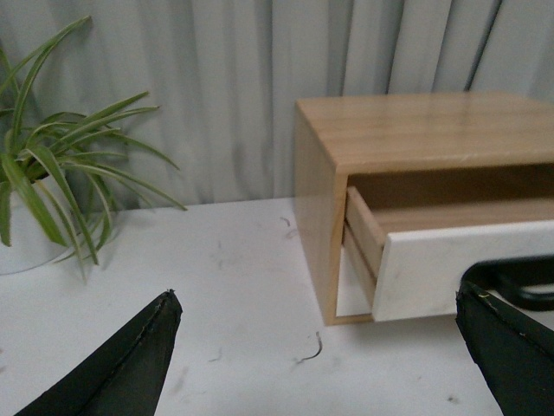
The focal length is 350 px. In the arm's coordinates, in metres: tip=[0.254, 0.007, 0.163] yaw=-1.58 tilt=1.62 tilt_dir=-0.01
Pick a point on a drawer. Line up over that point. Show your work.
Drawer: pixel (424, 269)
Going straight down, the gripper lands: below the image
Error right in the image ≈ 0.096 m
Error up in the image ≈ 0.113 m
Image right, in the arm's axes = (cos(yaw), sin(yaw)) = (cos(-1.58), sin(-1.58)) = (-0.009, -1.000)
Image up, in the arm's axes = (-sin(yaw), cos(yaw)) = (1.000, -0.009)
Move = error right × image right + error up × image up = 0.096 × (-0.009, -1.000) + 0.113 × (1.000, -0.009) = (0.112, -0.097) m
Goal = tip + move = (0.254, 0.007) + (0.112, -0.097) = (0.366, -0.090) m
Length of the move = √(0.112² + (-0.097)²) = 0.148 m
Lined up before moving (within 0.02 m)? 0.148 ≥ 0.02, so no
